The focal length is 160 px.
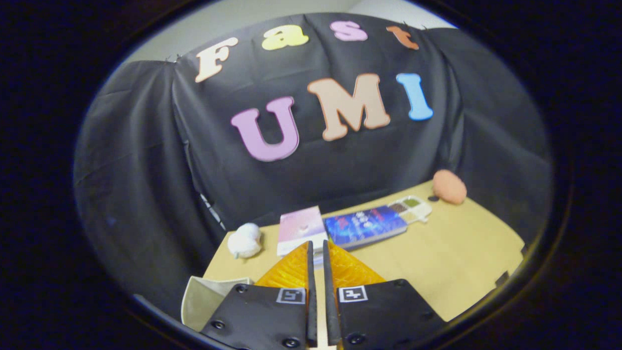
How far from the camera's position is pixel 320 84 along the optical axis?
65.9 cm

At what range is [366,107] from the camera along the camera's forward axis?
0.699 m

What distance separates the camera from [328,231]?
1.672ft

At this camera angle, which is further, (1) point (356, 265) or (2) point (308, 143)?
(2) point (308, 143)

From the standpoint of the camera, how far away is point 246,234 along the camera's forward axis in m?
0.558

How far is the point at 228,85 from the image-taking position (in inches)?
25.09

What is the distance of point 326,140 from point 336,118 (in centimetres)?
13.1

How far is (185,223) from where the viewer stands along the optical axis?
23.32 inches

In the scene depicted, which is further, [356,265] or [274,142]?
[274,142]

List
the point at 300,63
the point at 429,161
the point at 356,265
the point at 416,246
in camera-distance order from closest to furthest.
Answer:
the point at 356,265 → the point at 416,246 → the point at 300,63 → the point at 429,161

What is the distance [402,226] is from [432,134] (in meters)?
0.652

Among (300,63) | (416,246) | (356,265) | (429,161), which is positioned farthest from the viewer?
(429,161)

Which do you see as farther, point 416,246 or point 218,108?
point 218,108

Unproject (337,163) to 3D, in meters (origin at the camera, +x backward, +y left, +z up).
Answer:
(-0.812, -0.133, 0.065)

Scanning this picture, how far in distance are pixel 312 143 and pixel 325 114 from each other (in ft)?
0.555

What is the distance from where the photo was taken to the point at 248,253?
0.525 m

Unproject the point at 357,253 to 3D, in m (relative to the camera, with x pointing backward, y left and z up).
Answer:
(-0.453, -0.146, -0.288)

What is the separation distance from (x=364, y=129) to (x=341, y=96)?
8.46 inches

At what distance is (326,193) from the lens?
2.866 feet

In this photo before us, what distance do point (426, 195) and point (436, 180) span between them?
10.6cm

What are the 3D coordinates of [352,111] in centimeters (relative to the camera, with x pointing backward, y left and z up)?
(-71.0, -19.1, 34.7)

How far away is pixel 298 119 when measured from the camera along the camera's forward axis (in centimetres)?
72.7

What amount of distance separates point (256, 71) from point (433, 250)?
1111 mm
